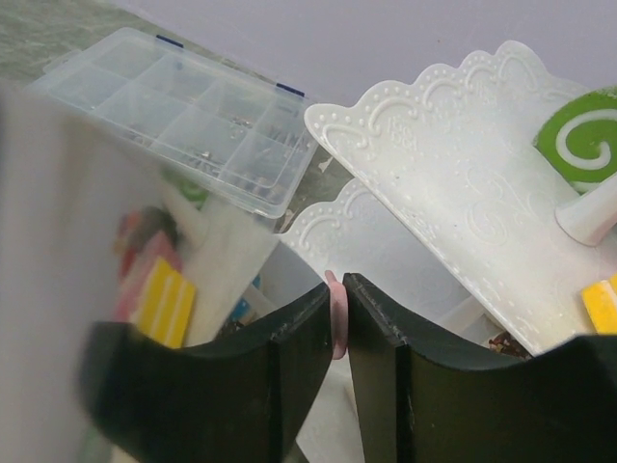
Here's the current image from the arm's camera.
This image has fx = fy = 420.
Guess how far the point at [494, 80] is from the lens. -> 23.4 centimeters
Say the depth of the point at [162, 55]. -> 35.1 centimeters
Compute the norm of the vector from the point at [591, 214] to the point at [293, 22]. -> 33.0 centimeters
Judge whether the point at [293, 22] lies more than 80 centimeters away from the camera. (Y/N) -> N
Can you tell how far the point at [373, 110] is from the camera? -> 17.5 centimeters
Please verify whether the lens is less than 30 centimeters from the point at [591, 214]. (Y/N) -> Y
